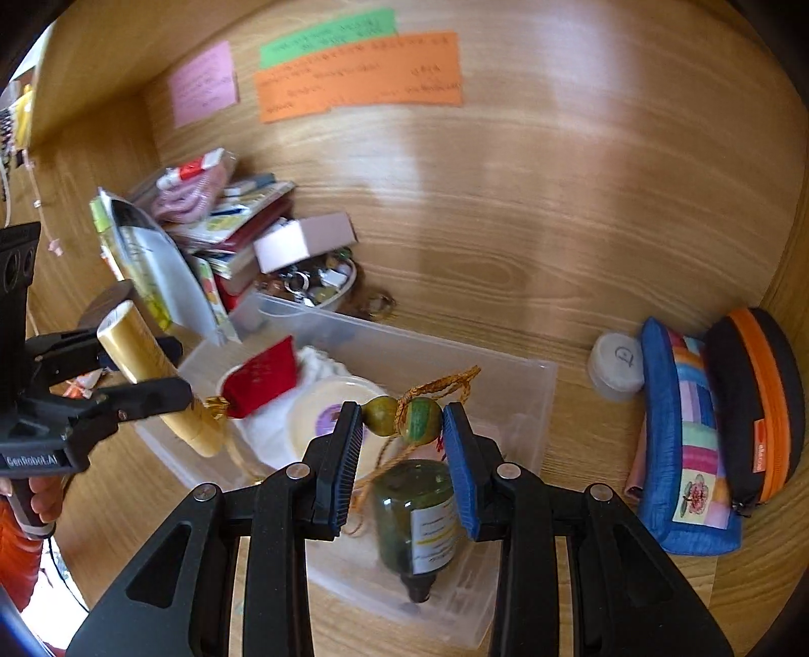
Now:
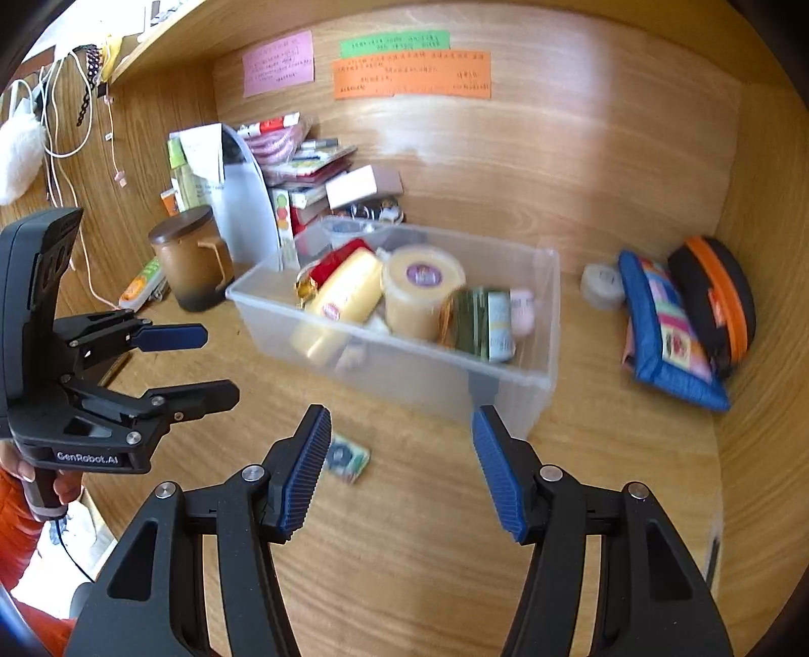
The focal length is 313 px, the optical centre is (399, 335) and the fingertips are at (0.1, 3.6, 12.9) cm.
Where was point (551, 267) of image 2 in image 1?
[543, 382]
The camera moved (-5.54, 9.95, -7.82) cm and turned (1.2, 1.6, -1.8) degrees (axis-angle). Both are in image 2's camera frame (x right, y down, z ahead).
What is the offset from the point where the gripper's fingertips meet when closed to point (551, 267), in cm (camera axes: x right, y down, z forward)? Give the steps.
Match in image 1: (543, 382)
Lens distortion: too large to triangulate
Estimated depth: about 25.3 cm
Right of the camera: about 13.6 cm
Down from the camera: about -6.2 cm
Offset = (right, down, depth) - fingertips = (13.6, -6.2, 25.3) - (0.1, 3.6, 12.9) = (13.5, -9.8, 12.4) cm
If I closed now, would that point be between the fingertips? no
